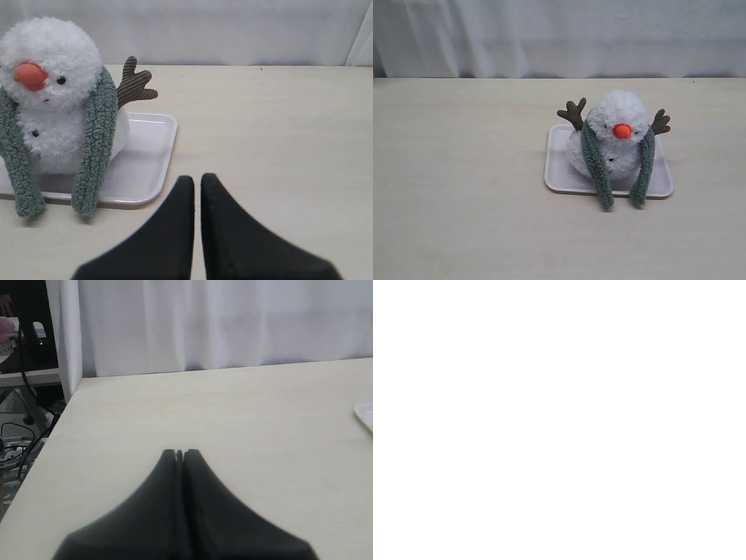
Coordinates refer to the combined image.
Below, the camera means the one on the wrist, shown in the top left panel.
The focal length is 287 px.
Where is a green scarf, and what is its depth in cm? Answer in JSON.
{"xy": [96, 140], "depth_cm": 30.6}
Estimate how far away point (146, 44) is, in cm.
68.2
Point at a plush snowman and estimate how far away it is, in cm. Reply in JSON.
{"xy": [56, 65], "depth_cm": 28.4}
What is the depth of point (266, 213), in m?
0.334
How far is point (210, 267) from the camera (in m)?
0.088
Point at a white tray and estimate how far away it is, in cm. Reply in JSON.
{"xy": [145, 163], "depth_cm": 40.2}
